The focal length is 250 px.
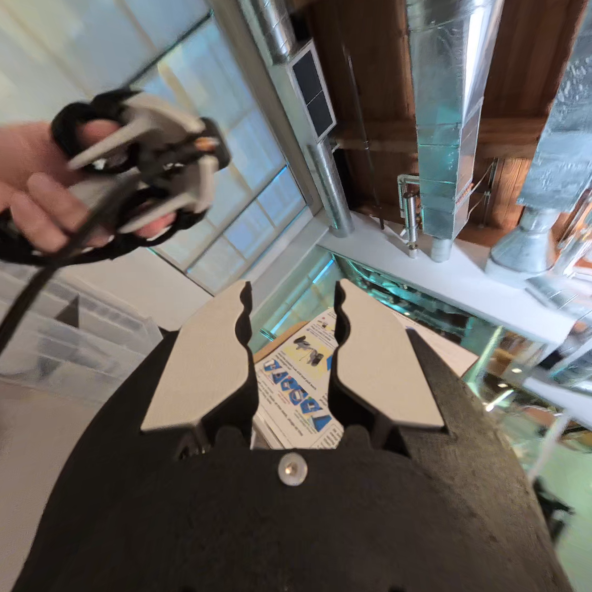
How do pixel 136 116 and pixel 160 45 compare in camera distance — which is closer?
pixel 136 116

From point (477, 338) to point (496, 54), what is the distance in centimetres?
336.9

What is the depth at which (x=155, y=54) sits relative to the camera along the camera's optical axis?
6.991 ft

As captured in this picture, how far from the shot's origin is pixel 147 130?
0.414 ft

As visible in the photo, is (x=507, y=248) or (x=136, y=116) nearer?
(x=136, y=116)

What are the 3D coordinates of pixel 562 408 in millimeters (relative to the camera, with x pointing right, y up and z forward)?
(3029, -1274, 2823)

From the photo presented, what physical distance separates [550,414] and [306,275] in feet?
12.442

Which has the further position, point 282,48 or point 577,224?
point 577,224

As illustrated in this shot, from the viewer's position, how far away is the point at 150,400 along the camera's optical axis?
2.67 inches

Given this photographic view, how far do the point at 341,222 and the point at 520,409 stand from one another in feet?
13.136

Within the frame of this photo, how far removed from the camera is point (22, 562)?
7.89 inches

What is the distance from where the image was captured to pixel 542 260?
211.4 centimetres

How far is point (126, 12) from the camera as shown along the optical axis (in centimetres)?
193.3

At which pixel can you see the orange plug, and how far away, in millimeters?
(205, 146), 123 millimeters

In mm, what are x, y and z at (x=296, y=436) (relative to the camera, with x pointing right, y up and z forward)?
(1, -221, 389)

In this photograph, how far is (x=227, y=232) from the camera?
3.294 m

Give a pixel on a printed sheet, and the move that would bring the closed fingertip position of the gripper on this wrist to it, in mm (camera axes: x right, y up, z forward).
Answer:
(298, 384), offset (5, -170, 312)

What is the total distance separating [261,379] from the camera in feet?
1.564

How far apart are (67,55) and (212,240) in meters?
1.836
